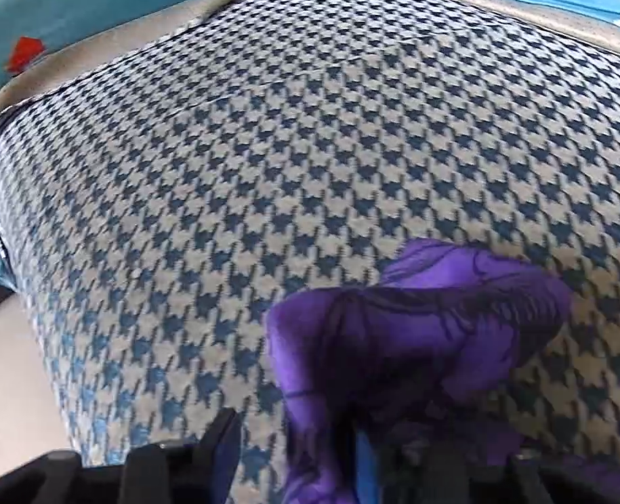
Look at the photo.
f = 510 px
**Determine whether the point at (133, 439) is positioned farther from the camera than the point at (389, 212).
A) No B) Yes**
A)

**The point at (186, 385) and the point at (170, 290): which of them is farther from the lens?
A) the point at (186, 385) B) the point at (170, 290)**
B)

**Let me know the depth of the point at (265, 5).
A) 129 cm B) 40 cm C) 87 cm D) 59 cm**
D)

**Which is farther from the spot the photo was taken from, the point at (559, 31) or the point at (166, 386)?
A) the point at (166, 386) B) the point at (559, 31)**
B)

